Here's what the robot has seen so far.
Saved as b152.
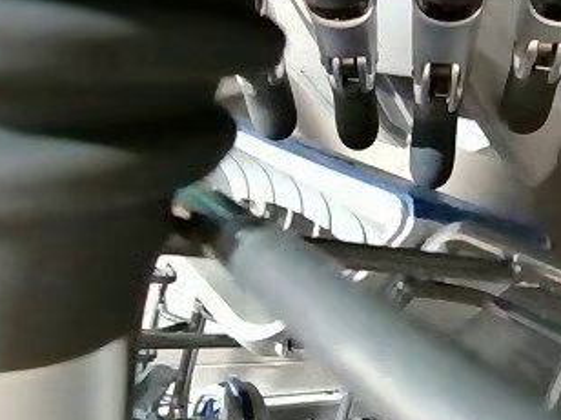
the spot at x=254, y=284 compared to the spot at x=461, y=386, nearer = The spot at x=461, y=386
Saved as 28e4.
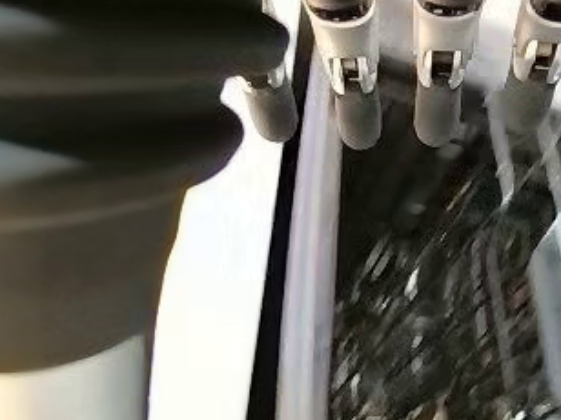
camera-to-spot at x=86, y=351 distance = 7.6 cm
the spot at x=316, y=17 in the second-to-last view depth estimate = 15.1 cm
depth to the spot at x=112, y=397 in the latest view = 8.1 cm
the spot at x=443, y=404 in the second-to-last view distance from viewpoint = 6.2 cm
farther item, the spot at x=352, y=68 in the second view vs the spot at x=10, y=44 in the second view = The spot at x=352, y=68 in the second view
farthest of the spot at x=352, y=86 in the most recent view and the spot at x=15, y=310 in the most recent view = The spot at x=352, y=86 in the most recent view
